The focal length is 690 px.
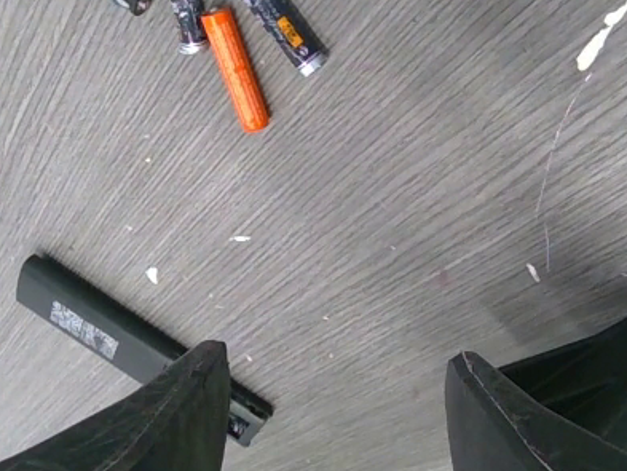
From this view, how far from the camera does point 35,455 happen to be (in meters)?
0.085

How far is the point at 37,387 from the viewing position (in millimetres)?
467

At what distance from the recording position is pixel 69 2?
10.61 inches

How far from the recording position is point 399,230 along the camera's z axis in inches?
10.38

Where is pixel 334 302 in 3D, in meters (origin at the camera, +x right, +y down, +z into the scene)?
(0.009, 0.030, 0.301)

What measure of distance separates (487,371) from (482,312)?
154 mm

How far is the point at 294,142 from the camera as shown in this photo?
10.29 inches

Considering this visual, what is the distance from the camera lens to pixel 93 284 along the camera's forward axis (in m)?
0.370

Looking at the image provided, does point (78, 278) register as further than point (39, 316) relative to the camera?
No

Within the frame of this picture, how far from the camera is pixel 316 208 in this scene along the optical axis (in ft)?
0.902

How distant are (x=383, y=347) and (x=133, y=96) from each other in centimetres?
14.8

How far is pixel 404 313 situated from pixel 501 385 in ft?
0.583

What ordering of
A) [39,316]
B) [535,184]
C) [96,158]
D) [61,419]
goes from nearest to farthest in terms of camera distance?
1. [535,184]
2. [96,158]
3. [39,316]
4. [61,419]

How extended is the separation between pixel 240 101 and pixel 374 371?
0.139 metres

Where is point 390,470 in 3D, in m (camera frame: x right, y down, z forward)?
(0.041, 0.124, 0.355)

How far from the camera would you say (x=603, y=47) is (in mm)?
196

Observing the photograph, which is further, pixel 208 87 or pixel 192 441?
pixel 208 87

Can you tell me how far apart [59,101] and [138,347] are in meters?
0.131

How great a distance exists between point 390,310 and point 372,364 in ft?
0.125

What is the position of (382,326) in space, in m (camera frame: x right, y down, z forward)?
(0.030, 0.040, 0.297)

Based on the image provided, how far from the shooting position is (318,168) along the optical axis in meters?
0.264

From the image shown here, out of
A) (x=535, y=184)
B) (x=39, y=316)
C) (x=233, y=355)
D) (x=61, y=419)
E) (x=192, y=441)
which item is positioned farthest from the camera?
(x=61, y=419)

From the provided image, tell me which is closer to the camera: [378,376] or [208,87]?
[208,87]
